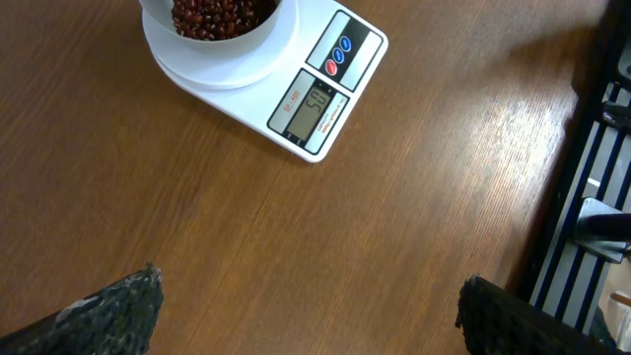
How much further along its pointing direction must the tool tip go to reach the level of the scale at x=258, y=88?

Close to 23.6 centimetres.

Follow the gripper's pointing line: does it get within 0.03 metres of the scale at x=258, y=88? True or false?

false

